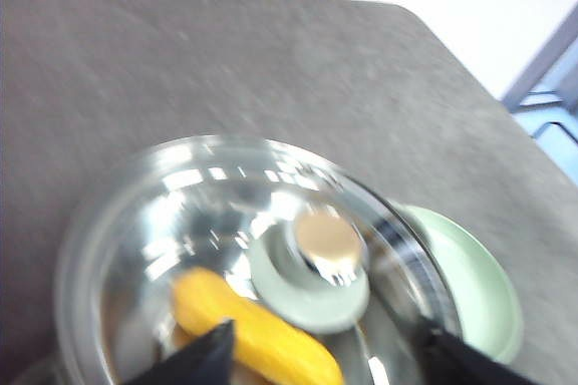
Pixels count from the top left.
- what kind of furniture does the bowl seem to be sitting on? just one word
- table
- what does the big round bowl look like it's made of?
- shiny metal, maybe stainless steel
- Measure how far the knob at (324, 246) is from the gripper's fingertips. (Unit: cm)
- ~11.1 centimeters.
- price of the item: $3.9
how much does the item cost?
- the item costs $3.9.
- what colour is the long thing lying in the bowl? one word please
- yellow
